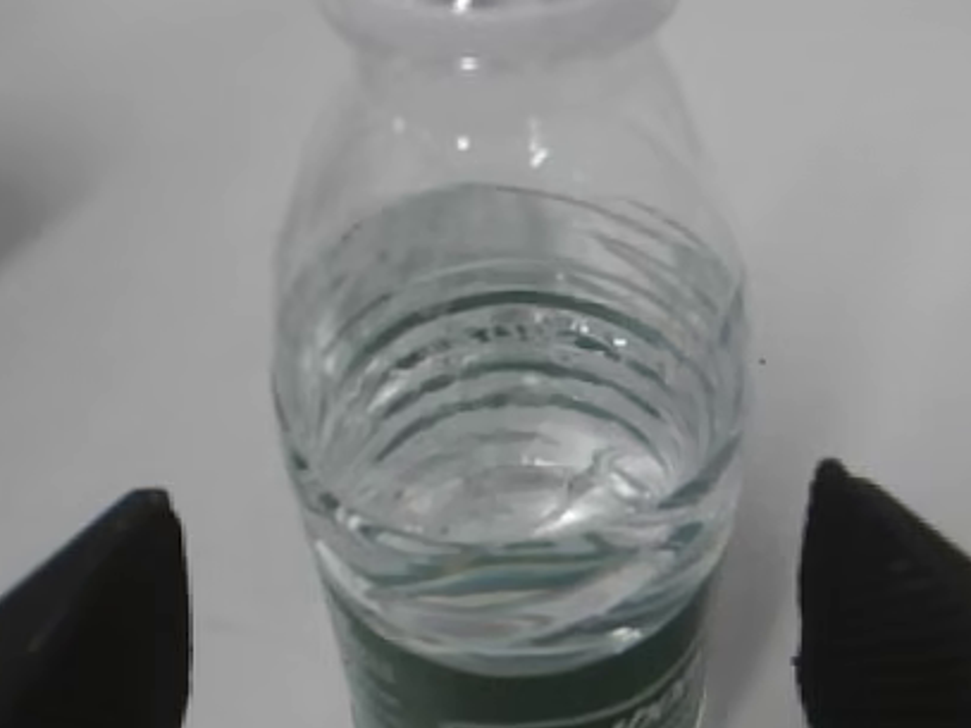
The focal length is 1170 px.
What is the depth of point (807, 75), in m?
0.366
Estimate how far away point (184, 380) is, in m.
0.288
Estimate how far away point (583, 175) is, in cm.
33.7
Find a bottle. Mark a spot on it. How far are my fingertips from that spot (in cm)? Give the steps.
Where the fingertips would meet: at (492, 548), depth ≈ 12.1 cm
Bottle: at (537, 130), depth ≈ 35.3 cm
Forward = object depth - fingertip depth = 35.3 - 12.1 = 23.2 cm
Right of the fingertips ≈ 1.1 cm
Down from the fingertips ≈ -7.8 cm
Total distance = √(forward² + right² + down²) = √(23.2² + 1.1² + (-7.8)²) = 24.5 cm
